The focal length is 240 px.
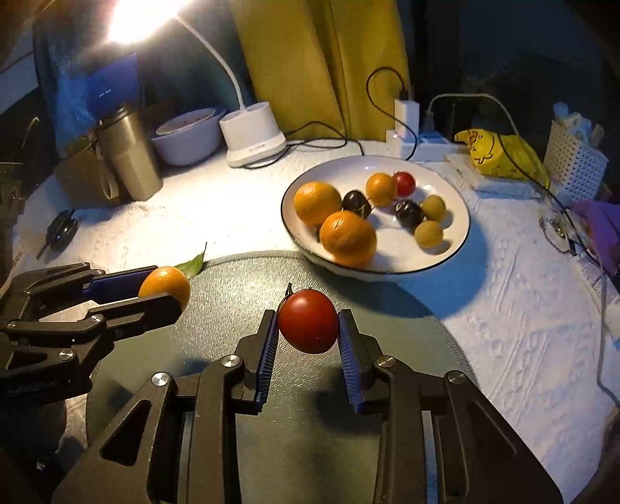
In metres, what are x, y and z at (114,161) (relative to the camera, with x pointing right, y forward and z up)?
(-0.299, 0.260, 0.143)

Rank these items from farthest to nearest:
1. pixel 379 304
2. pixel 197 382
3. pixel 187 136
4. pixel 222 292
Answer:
pixel 187 136 → pixel 222 292 → pixel 379 304 → pixel 197 382

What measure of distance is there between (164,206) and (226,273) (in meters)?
0.186

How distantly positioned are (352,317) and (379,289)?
72 mm

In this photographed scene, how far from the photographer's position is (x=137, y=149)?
0.271 m

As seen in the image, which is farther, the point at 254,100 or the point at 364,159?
the point at 254,100

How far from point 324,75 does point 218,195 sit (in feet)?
0.798

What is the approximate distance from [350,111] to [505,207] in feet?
0.925

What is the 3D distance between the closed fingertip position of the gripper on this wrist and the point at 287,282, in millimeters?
65

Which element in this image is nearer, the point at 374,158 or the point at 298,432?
the point at 298,432

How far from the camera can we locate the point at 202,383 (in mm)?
64

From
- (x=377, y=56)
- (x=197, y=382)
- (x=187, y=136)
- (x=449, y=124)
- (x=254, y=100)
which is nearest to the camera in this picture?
(x=197, y=382)

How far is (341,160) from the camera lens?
266mm

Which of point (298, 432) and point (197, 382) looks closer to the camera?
point (197, 382)

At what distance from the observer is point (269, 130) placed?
0.365m

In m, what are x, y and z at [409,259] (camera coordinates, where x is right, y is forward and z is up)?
(0.084, 0.186, -0.005)

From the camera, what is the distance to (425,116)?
30.6 cm

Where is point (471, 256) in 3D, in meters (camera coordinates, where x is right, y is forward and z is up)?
(0.152, 0.183, -0.003)

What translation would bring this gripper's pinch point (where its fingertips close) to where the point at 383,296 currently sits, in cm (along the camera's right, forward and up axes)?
(5.5, 4.1, 0.5)

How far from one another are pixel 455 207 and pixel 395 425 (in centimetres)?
21.5

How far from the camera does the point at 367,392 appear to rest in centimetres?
6.8

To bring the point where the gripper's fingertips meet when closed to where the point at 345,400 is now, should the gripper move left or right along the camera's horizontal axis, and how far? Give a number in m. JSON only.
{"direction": "right", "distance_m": 0.022}

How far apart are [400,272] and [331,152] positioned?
0.268 m

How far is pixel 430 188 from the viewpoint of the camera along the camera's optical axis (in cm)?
23.1

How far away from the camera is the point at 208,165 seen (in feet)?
1.233

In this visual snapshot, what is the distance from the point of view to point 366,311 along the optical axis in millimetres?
164

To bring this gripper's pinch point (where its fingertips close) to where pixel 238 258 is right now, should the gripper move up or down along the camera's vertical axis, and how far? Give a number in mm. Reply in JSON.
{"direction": "up", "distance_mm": 32}
